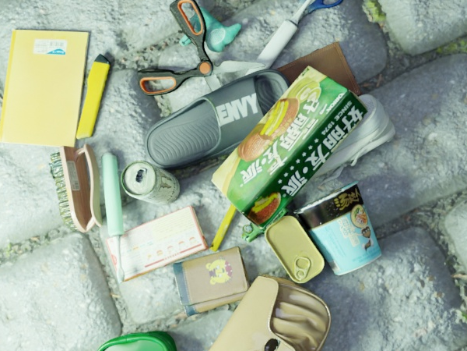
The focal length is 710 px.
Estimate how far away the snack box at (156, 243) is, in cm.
118.1
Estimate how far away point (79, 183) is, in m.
1.162
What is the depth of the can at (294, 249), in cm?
111.5
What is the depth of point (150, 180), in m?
1.102
